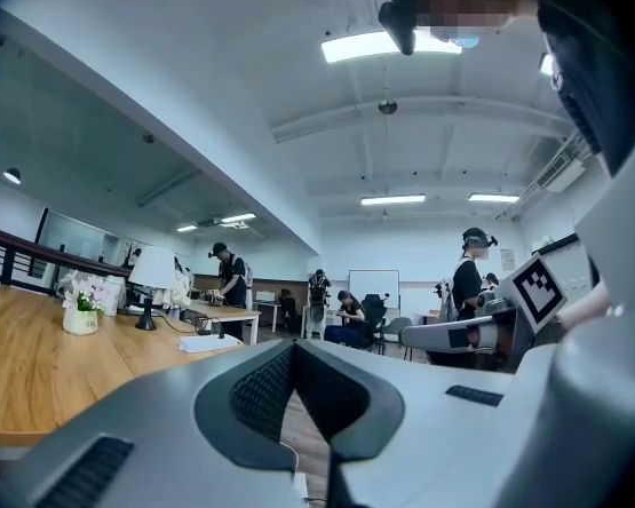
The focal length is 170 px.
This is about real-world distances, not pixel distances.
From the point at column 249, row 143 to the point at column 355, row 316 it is 277 centimeters.
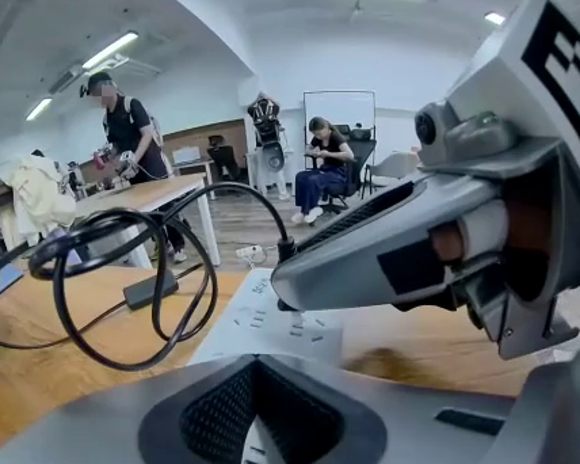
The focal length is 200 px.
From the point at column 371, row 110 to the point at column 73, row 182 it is 693 centimeters.
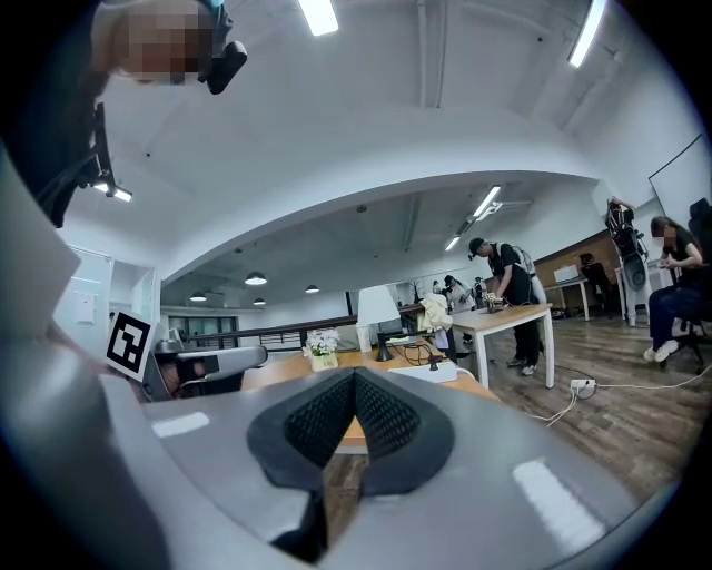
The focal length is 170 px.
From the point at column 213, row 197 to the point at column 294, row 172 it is 160 centimeters.
